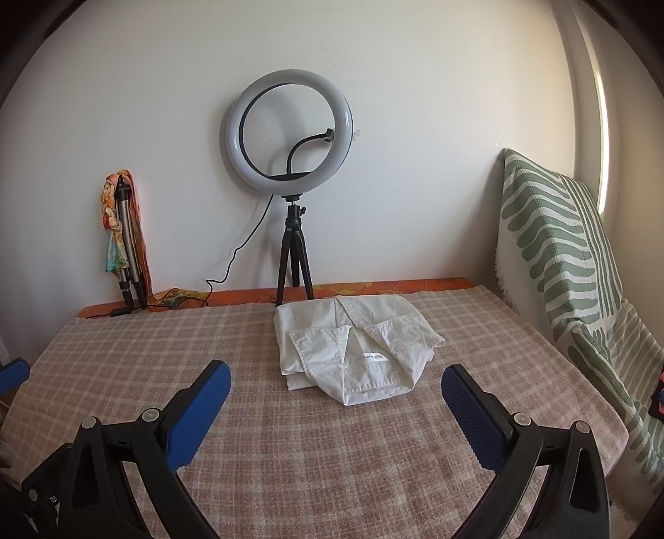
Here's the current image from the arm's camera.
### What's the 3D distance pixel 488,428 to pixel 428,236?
Best guess: 24.7 inches.

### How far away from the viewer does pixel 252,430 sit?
Its depth is about 9.8 inches.

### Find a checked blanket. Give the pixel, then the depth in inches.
332,448, 9.3 inches

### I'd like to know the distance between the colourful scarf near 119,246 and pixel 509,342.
roughly 33.0 inches

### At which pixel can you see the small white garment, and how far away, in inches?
352,350, 13.6 inches

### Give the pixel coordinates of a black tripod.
293,222

